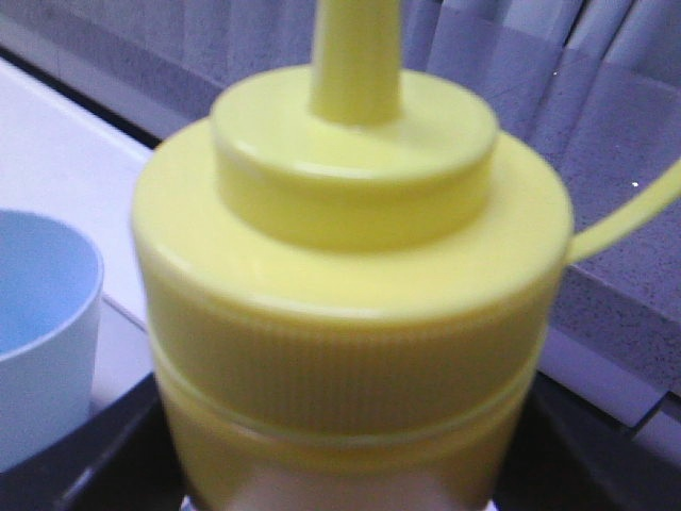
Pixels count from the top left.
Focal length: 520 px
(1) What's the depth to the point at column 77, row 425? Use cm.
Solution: 20.1 cm
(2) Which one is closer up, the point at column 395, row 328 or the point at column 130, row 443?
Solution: The point at column 395, row 328
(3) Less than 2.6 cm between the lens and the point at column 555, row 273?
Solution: No
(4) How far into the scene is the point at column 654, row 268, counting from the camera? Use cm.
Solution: 31.1 cm
